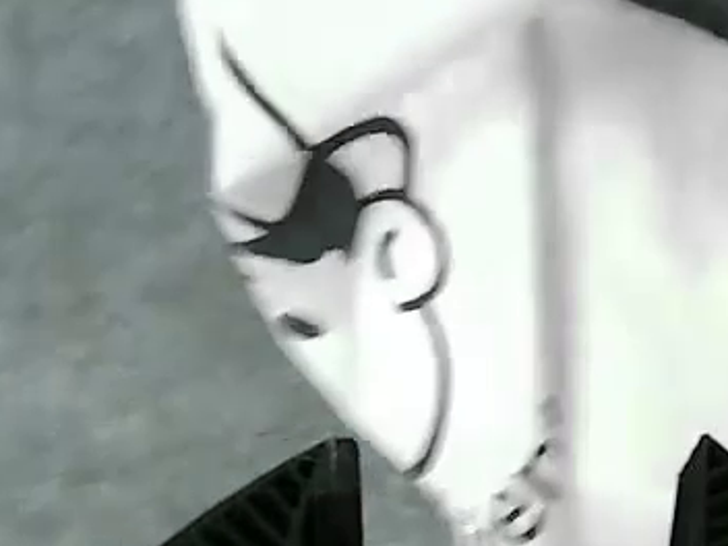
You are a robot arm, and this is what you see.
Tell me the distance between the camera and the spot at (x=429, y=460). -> 23.2cm.
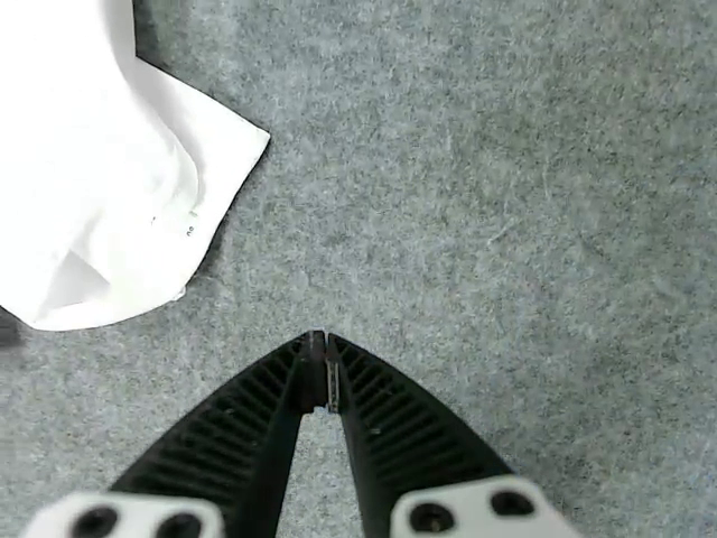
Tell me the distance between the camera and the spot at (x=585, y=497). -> 26.6cm.
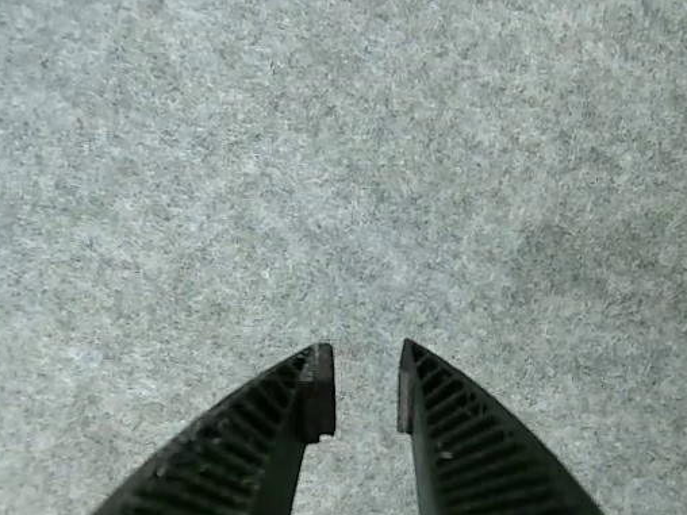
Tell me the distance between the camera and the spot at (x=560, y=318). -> 22.2cm.
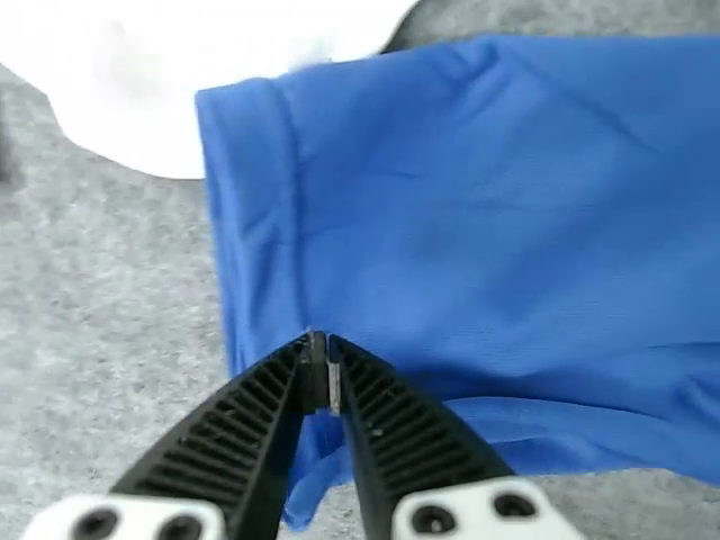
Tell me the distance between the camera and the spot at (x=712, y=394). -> 17.7cm.
